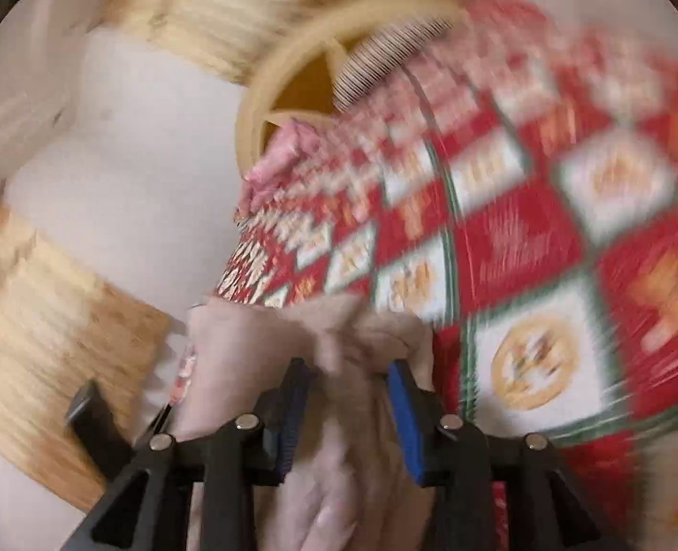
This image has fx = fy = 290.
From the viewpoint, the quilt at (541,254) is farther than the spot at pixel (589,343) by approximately 47 millimeters.
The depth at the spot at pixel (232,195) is 2033 millimeters.
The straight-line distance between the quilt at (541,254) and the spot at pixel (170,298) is 2039 millimeters.
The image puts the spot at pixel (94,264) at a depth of 1425 millimeters.
